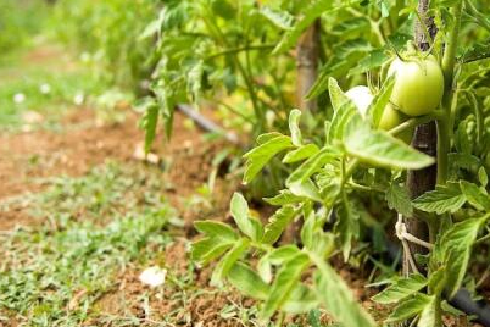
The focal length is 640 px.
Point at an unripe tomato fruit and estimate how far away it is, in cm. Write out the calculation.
Location: (387, 115)
Endpoints: (350, 89), (411, 137)
Size in the image = sqrt((411 - 350)^2 + (137 - 89)^2) = 78 px
Actual size: about 6.7 cm
Depth = focal length * actual size / size in the image = 640 * 6.7 / 78 = 55.0 cm
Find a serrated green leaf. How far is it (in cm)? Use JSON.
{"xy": [349, 309], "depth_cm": 41.0}
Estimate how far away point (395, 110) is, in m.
0.55
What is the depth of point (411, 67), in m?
0.53
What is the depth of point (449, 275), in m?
0.50
